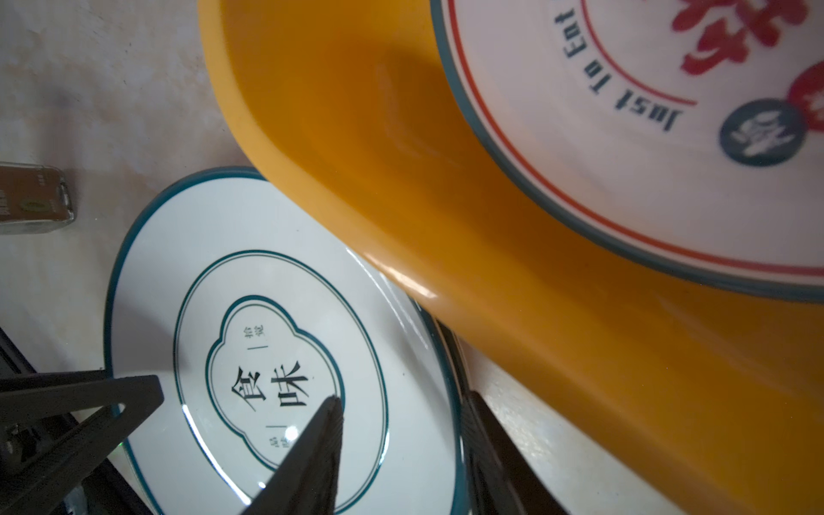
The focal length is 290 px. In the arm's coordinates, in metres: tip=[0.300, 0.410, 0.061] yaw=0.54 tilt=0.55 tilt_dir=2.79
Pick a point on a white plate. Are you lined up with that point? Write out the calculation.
White plate: at (264, 322)
Spot straight below the gripper: (417, 379)
Error right in the picture ≈ -0.080 m
Error up in the picture ≈ 0.012 m
Picture right, in the arm's axes = (cos(yaw), sin(yaw)) = (cos(0.54), sin(0.54)) = (0.858, 0.514)
Picture up, in the arm's axes = (-sin(yaw), cos(yaw)) = (-0.514, 0.858)
Move = error right × picture right + error up × picture up = -0.080 × (0.858, 0.514) + 0.012 × (-0.514, 0.858) = (-0.075, -0.031) m
Target = tip + move = (0.300, 0.410) + (-0.075, -0.031) = (0.225, 0.379) m
Distance to move = √((-0.075)² + (-0.031)²) = 0.081 m
Lined up (within 0.02 m)? 0.081 ≥ 0.02, so no
